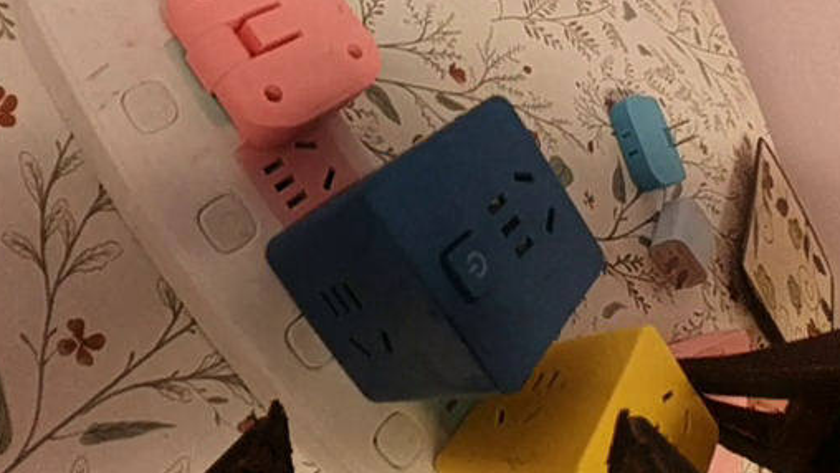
Q1. Rejecting the object shown lower in the frame, which of the strip or the yellow cube at (587, 435) would be chosen?
A1. the strip

Q2. In a left-right flipped copy of this image, is the strip to the left or right of the gripper?
A2. right

Q3. If the hand sits mid-frame, which side of it, left or right, has less room to spare because of the strip?
A3. left

Q4. Making a two-panel strip of the blue cube at (440, 252) and the yellow cube at (587, 435) arranged as they are in the photo, which panel goes on the right, the yellow cube at (587, 435) or the blue cube at (440, 252)?
A4. the yellow cube

Q5. Zoomed in at the bottom of this image and scrolling up, which of the yellow cube at (587, 435) or the strip comes into view first?
A5. the yellow cube

Q6. To tow the blue cube at (440, 252) farther from the yellow cube at (587, 435), which way should the robot drag it, right or left?
A6. left

